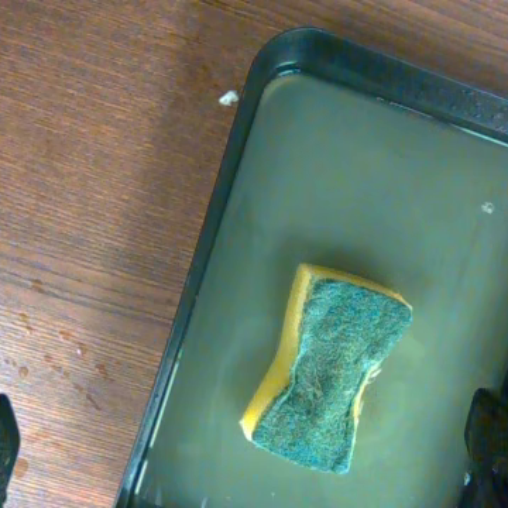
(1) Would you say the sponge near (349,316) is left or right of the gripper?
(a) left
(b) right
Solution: (b) right
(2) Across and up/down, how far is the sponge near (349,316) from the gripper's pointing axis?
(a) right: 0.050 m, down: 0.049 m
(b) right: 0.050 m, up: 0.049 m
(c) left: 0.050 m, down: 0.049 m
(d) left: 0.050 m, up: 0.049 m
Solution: (a) right: 0.050 m, down: 0.049 m
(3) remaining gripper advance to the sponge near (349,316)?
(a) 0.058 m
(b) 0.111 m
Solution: (b) 0.111 m
